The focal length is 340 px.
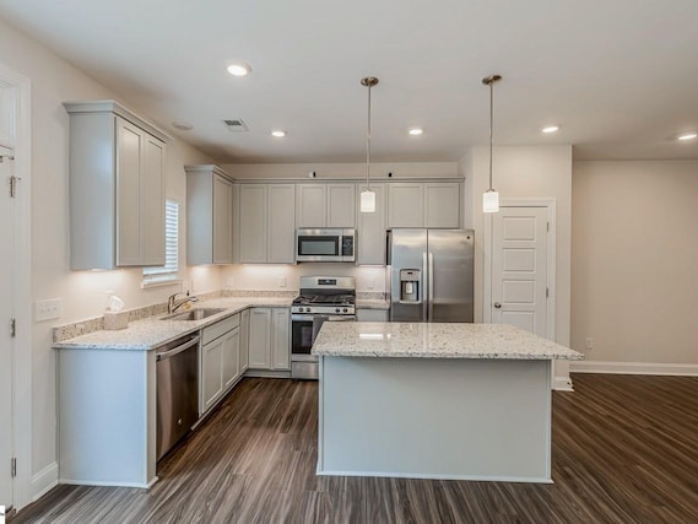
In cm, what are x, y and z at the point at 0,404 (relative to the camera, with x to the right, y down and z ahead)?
(-197, 81, 187)

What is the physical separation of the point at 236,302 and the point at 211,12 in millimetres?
3191

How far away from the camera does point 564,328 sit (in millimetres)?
4072

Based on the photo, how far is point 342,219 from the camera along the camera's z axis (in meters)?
4.57

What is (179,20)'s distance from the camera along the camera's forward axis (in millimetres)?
1897

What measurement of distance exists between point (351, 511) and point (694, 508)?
2.13m

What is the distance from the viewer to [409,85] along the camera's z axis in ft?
8.67

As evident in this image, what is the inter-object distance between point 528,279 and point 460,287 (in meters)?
0.84

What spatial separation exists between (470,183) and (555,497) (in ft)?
10.3

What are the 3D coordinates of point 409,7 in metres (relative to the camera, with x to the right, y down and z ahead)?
(0.32, -1.36, 1.82)

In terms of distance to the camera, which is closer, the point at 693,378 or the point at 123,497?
the point at 123,497

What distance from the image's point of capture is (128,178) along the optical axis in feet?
8.09

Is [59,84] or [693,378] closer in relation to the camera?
[59,84]

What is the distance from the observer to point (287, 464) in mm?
2496

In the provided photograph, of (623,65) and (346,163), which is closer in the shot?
(623,65)

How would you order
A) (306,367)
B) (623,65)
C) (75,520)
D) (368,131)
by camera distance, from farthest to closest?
(306,367), (368,131), (623,65), (75,520)

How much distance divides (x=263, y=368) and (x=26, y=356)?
2.54 m

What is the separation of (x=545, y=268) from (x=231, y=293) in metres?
4.13

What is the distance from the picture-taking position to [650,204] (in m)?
4.64

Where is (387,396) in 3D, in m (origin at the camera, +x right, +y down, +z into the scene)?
(0.26, 0.95, 2.38)

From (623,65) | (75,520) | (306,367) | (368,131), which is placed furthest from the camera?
(306,367)

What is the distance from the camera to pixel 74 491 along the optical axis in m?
2.14

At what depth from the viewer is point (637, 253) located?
4659 millimetres
